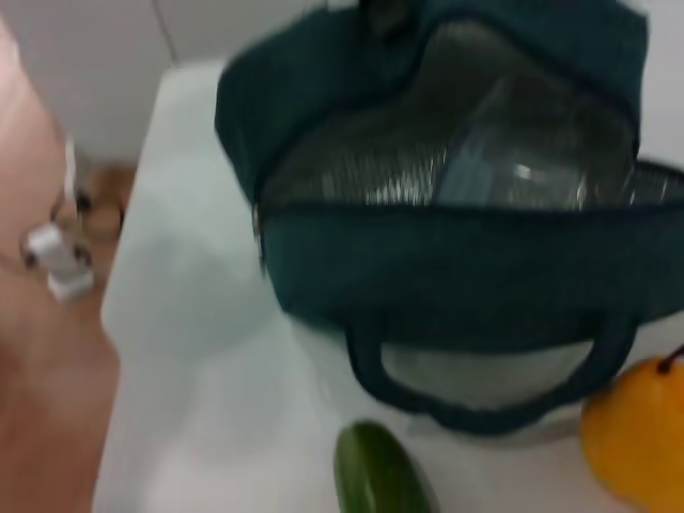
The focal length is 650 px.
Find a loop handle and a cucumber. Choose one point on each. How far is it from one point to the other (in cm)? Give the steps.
Loop handle: pixel (481, 389), depth ~ 37.0 cm
Cucumber: pixel (381, 475), depth ~ 30.1 cm
Offset across the image ~ 6.6 cm
Depth offset = 37.0 - 30.1 = 6.9 cm
Distance = sqrt(offset across the image**2 + depth offset**2) = sqrt(6.6**2 + 6.9**2) = 9.5 cm
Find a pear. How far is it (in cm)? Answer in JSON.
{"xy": [635, 438], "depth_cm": 29.6}
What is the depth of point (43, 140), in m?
2.321
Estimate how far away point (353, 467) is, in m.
0.308
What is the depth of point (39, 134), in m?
2.351
